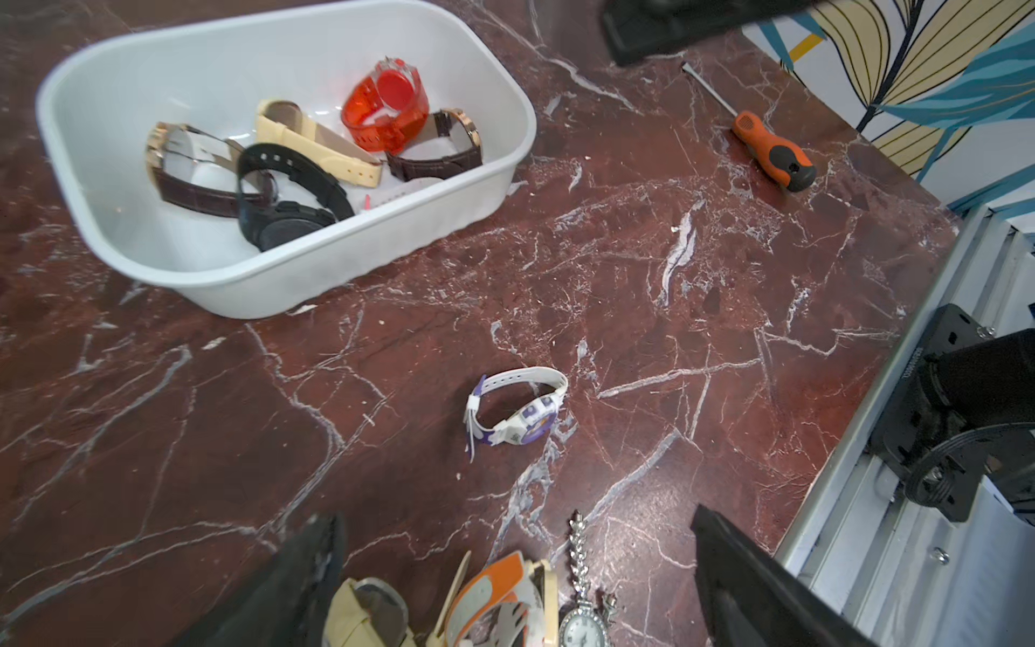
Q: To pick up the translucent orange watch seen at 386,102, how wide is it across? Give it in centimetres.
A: I'd estimate 7.0 cm.
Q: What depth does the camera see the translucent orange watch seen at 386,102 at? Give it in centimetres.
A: Roughly 28.1 cm.
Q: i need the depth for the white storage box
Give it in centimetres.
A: The white storage box sits about 22.6 cm away.
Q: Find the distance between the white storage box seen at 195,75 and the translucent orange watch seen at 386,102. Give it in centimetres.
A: I get 11.5 cm.
